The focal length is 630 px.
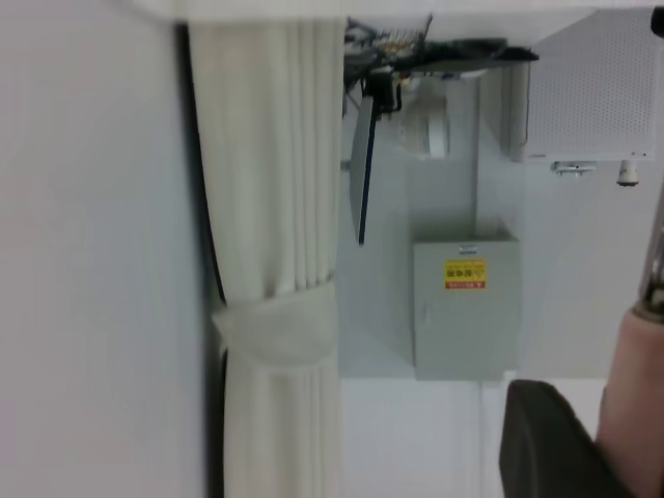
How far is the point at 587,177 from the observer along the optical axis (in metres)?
2.824

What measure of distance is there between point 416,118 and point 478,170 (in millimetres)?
390

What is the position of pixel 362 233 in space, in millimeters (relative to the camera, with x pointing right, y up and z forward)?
(95, 55, 1664)

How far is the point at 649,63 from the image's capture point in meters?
2.556

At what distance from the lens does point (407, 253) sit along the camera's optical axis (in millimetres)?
3009

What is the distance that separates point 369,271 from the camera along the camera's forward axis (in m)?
3.057

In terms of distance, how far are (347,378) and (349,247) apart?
0.667 metres

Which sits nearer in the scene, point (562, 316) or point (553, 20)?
point (553, 20)

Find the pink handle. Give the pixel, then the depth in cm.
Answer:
[635, 404], 11.3 cm

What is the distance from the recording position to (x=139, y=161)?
584 mm

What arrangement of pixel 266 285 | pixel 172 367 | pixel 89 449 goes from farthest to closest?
pixel 266 285 > pixel 172 367 > pixel 89 449

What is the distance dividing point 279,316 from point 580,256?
96.21 inches

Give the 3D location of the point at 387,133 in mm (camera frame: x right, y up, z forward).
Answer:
(278, 555, 2886)

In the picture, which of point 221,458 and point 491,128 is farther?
point 491,128

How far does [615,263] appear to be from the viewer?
113.67 inches

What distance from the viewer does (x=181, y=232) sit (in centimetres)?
70.0

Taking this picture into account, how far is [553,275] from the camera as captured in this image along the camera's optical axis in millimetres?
2932

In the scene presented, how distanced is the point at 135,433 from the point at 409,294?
2.529m
